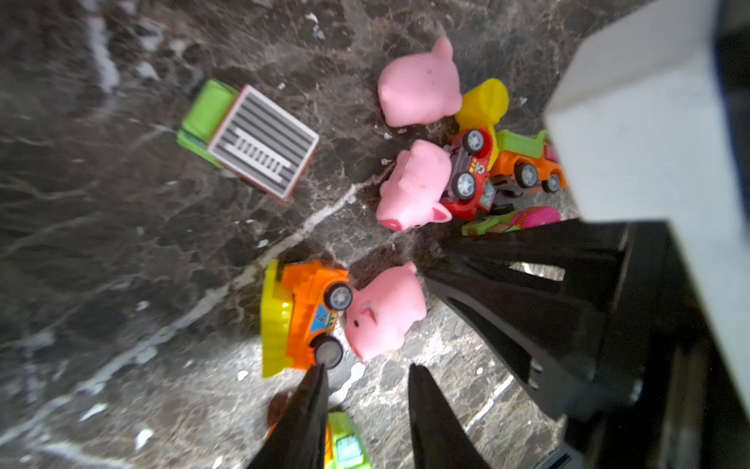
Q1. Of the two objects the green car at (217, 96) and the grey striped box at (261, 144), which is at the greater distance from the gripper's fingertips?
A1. The green car.

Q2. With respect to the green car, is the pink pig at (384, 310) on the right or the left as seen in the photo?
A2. Right.

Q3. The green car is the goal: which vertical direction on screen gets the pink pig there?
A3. Up.

